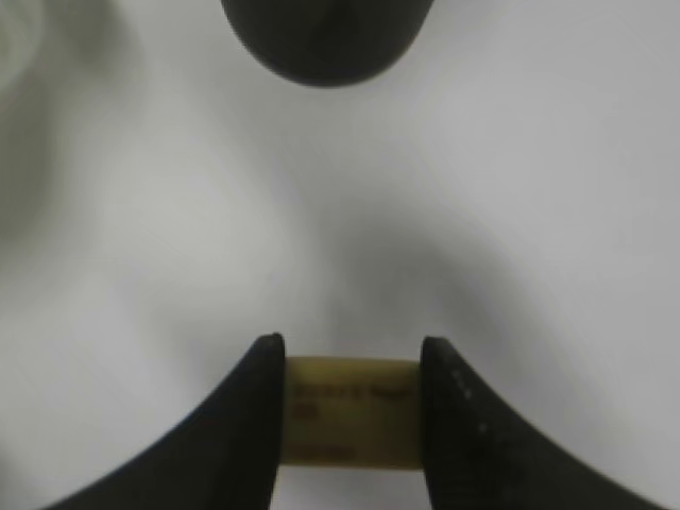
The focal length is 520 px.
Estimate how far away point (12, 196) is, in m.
0.175
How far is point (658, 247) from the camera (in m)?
0.190
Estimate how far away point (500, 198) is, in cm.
18.6
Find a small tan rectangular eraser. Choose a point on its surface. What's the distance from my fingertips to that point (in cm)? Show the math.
Where the fingertips would meet: at (351, 389), depth ≈ 12.0 cm
Small tan rectangular eraser: at (353, 412), depth ≈ 10.9 cm
Forward = object depth - fingertip depth = 10.9 - 12.0 = -1.1 cm
Right of the fingertips ≈ 0.0 cm
Down from the fingertips ≈ 0.2 cm
Total distance = sqrt(forward^2 + right^2 + down^2) = sqrt((-1.1)^2 + 0.0^2 + 0.2^2) = 1.1 cm
